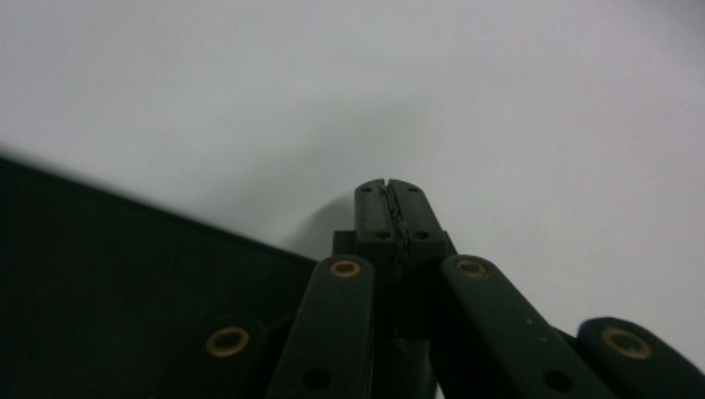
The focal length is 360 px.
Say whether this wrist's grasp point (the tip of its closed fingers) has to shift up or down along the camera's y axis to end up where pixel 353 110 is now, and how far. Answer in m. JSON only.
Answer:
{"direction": "up", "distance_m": 0.040}

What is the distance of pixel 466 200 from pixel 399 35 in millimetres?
75

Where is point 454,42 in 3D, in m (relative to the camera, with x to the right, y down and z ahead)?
(0.042, -0.065, 0.149)

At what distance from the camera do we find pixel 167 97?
124 millimetres

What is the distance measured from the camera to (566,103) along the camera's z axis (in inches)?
5.58

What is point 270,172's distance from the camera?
0.384 feet

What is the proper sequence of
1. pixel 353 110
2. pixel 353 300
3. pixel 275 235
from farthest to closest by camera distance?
pixel 353 110 → pixel 275 235 → pixel 353 300

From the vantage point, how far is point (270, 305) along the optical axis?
88mm

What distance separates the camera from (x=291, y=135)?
0.12m

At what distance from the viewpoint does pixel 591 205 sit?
124 mm

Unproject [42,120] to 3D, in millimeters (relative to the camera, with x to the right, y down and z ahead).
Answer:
(-101, -26, 116)

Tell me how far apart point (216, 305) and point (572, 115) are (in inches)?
5.60

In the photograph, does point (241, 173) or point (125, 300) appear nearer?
point (125, 300)

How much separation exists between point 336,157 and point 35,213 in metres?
0.08

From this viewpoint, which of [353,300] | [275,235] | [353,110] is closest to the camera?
[353,300]

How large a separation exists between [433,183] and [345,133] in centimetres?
3.5

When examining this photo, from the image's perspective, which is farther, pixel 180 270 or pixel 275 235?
pixel 275 235

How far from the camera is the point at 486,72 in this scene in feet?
0.47

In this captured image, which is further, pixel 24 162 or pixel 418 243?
pixel 24 162

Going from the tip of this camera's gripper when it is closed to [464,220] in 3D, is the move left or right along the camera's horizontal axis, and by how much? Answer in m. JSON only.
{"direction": "right", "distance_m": 0.027}

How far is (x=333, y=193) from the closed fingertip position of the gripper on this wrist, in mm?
19

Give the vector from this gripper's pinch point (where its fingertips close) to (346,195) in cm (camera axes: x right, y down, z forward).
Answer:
(-1.1, -0.9, 0.3)

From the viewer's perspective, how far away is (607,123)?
0.458ft

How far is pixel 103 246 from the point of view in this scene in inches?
3.46

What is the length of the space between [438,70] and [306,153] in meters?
0.06

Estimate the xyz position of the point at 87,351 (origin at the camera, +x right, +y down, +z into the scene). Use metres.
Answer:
(-0.060, 0.034, 0.080)

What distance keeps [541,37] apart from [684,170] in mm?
76
